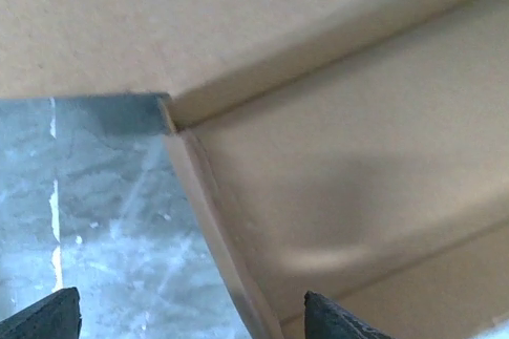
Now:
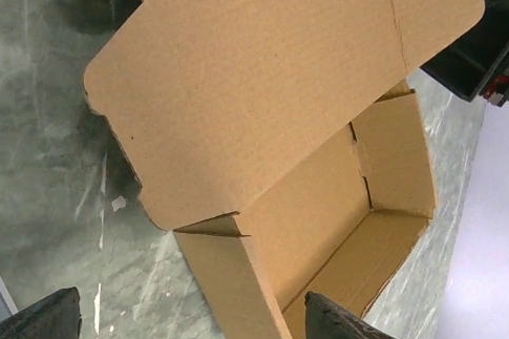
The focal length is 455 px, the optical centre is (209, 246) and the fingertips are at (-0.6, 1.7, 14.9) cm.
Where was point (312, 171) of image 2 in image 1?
[480, 67]
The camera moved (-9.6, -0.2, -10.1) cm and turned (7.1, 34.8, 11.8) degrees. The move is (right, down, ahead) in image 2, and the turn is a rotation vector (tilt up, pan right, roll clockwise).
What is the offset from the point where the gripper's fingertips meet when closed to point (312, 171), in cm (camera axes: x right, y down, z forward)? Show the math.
Same point in image 1: (480, 67)
Lens distortion: small
With the camera's turn undone = (480, 67) rotated by (-7.1, -34.8, -11.8) degrees = (145, 131)
Disparity in x = 145 - 312 = -167 px
Pixels from centre = 145 - 209 = -64 px
Depth = (focal length * move right - pixels from centre * move ahead) / disparity = (455 * (-9.6) - (-64) * (-10.1)) / (-167) = (-4368 - 646.4) / (-167) = -5014.4 / (-167) = 30.0 cm
Right of the camera = (x - centre x) * depth / focal length = (312 - 209) * 30.0 / 455 = 6.8 cm
Down from the camera = (y - centre y) * depth / focal length = (171 - 246) * 30.0 / 455 = -4.9 cm
From the fingertips = (right, down, depth) - fingertips = (6.8, -4.9, 30.0) - (-0.6, 1.7, 14.9) = (7.4, -6.6, 15.1) cm
Would the fingertips close on that exact spot? no
